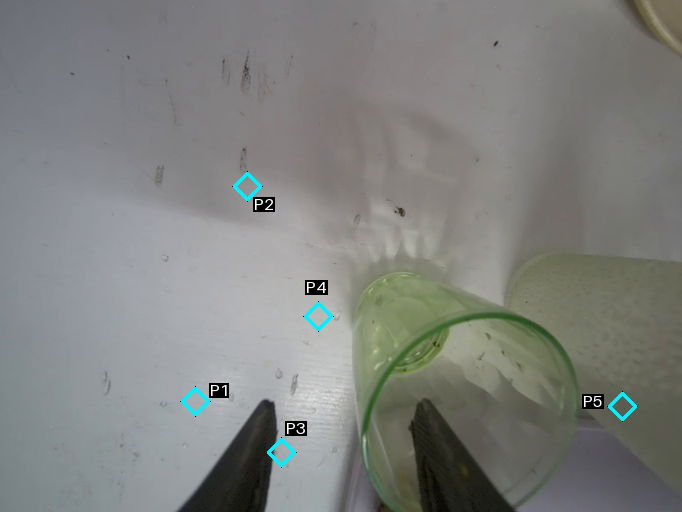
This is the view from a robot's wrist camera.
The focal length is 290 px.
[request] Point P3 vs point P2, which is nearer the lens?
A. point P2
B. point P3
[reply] A.
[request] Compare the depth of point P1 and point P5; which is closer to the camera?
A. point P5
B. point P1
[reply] A.
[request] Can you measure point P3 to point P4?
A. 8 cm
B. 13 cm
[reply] A.
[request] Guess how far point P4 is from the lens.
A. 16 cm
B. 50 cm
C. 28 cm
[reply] A.
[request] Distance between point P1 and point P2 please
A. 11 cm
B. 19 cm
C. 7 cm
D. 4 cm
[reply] A.
